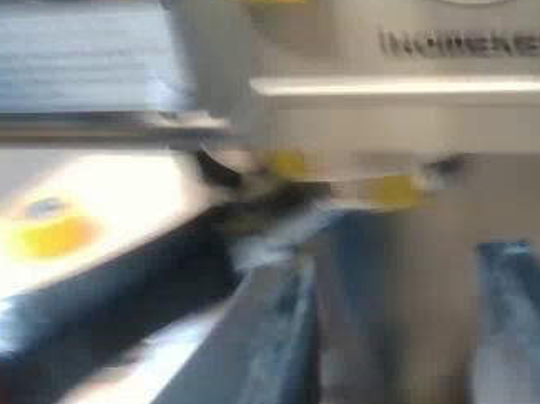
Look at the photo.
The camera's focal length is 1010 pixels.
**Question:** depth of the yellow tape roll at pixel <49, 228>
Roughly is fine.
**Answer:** 70cm

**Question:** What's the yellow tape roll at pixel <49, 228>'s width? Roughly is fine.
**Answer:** 6cm

